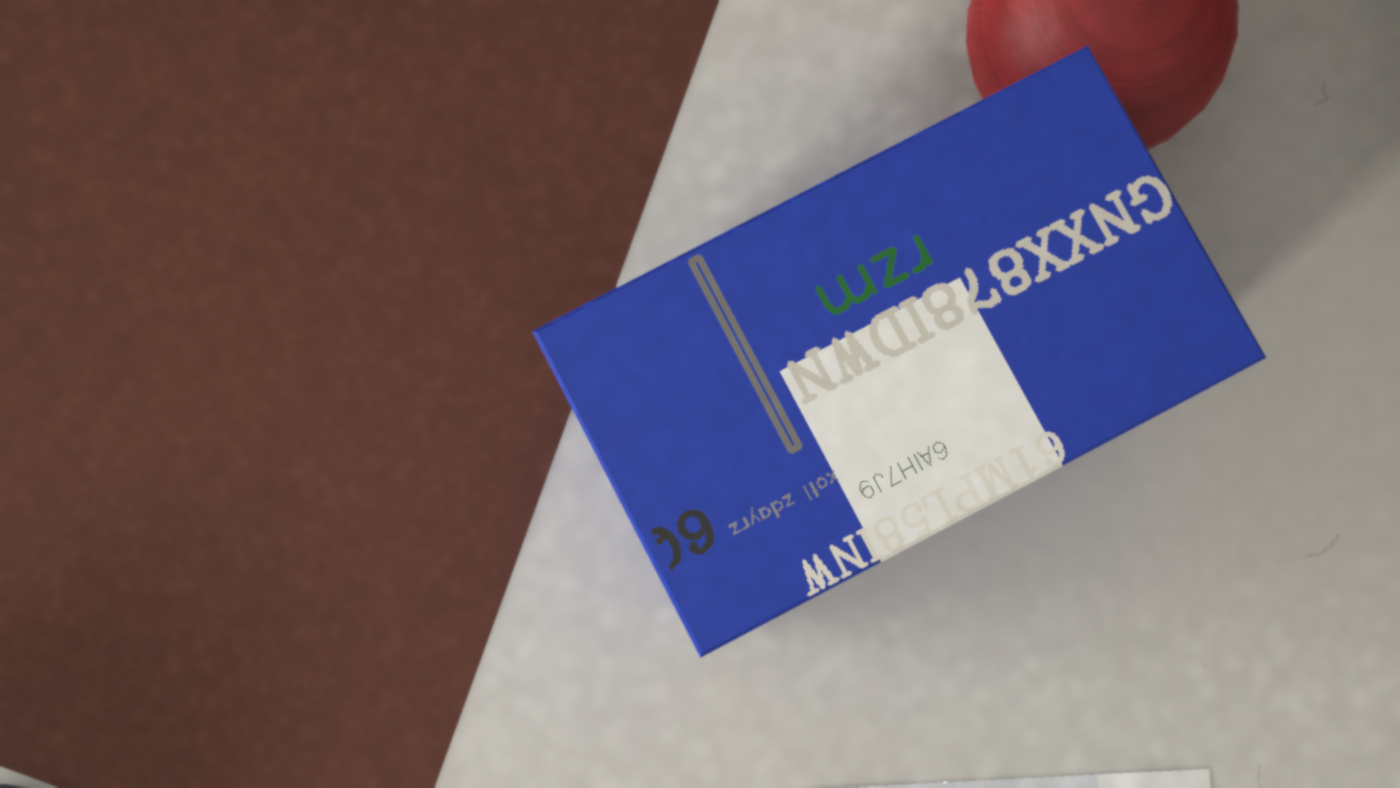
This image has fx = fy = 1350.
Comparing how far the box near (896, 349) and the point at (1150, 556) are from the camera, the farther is the point at (1150, 556).
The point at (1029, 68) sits 30.7 cm from the camera.
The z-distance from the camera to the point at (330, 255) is 34.9 cm.
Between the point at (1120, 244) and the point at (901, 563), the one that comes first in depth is the point at (1120, 244).
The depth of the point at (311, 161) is 35.2 cm.
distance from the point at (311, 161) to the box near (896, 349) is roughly 17.5 cm
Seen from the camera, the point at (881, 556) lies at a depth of 25.5 cm.
